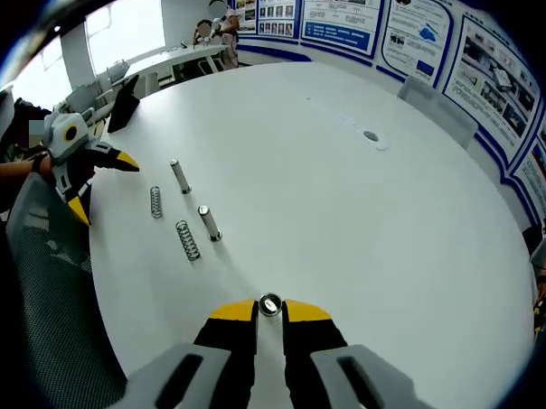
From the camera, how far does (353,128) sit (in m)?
0.39

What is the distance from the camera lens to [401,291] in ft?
0.60

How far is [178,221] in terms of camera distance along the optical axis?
231 mm

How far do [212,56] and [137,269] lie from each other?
2.45 m

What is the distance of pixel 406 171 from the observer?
320 millimetres

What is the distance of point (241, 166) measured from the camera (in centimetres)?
29.6

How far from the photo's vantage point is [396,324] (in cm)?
15.9

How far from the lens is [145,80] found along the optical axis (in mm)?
1330

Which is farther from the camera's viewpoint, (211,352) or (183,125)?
(183,125)

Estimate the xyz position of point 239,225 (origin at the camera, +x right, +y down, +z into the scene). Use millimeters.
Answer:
(-42, 26, 234)

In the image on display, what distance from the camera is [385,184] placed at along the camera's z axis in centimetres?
29.1

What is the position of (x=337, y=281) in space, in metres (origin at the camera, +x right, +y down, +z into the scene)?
(0.074, 0.087, 0.195)

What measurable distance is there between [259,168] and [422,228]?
0.29m

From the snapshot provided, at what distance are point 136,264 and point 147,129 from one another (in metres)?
0.36

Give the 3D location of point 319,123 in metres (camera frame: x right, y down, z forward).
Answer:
(0.105, -0.184, 0.393)

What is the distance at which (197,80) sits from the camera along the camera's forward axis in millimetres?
599

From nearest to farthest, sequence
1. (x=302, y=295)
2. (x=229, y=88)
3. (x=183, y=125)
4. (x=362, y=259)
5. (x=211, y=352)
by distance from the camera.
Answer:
(x=211, y=352)
(x=302, y=295)
(x=362, y=259)
(x=183, y=125)
(x=229, y=88)

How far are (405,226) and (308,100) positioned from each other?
410 mm

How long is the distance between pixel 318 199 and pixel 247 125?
0.23 metres

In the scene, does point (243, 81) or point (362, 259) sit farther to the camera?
point (243, 81)

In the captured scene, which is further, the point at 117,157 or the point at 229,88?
the point at 229,88

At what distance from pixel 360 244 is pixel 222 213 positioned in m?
0.18

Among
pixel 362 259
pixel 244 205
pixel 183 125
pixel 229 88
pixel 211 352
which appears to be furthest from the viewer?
pixel 229 88
